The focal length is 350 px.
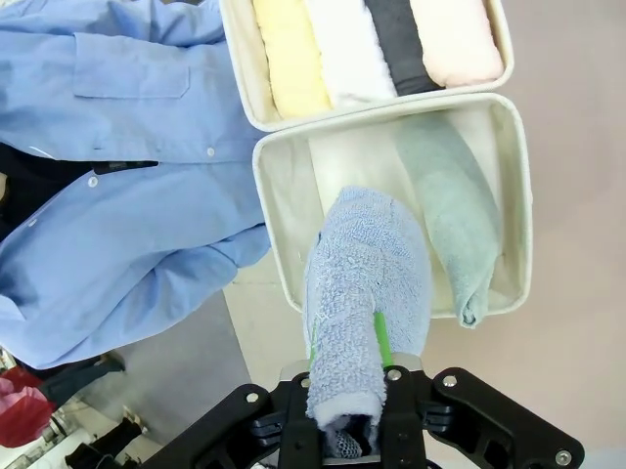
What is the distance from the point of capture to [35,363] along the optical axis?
307 mm

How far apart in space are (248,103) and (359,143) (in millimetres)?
168

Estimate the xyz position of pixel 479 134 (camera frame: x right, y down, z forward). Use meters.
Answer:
(0.209, -0.131, 0.395)

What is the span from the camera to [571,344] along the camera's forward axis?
42.8 cm

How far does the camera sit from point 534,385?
47.3cm

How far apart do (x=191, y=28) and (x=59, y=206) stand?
1.182 feet

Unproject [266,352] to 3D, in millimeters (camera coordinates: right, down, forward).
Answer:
(-252, 626, 1884)

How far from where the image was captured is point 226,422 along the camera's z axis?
90 mm

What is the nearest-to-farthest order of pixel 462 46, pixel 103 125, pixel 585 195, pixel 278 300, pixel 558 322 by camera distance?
pixel 462 46 → pixel 103 125 → pixel 585 195 → pixel 558 322 → pixel 278 300

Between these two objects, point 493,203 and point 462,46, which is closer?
point 462,46

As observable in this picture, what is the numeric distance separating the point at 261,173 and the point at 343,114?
0.116 metres

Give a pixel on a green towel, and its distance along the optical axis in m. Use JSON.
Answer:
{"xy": [446, 210], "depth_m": 0.328}

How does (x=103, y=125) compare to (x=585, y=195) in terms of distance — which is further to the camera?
(x=585, y=195)

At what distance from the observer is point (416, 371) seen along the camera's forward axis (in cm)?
10.9

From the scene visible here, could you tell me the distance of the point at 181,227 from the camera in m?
0.444

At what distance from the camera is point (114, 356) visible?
2.773 m

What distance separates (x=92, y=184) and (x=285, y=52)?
26.7 cm

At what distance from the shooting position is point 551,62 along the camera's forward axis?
0.331 metres
